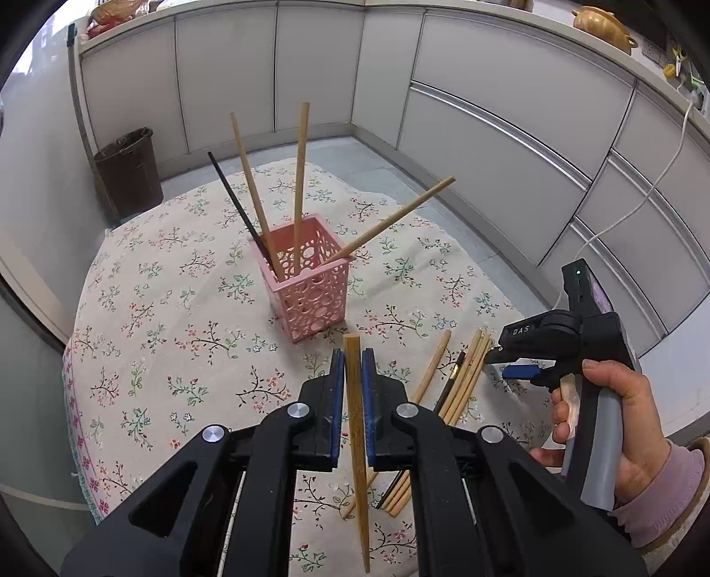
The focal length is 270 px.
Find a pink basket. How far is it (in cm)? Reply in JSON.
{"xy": [309, 301], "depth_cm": 25.1}
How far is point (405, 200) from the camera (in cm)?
96.3
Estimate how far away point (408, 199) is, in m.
0.97
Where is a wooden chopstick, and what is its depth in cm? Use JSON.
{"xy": [299, 171], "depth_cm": 24.1}
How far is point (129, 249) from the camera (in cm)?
33.3
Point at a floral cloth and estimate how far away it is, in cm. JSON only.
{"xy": [178, 343], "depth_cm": 26.6}
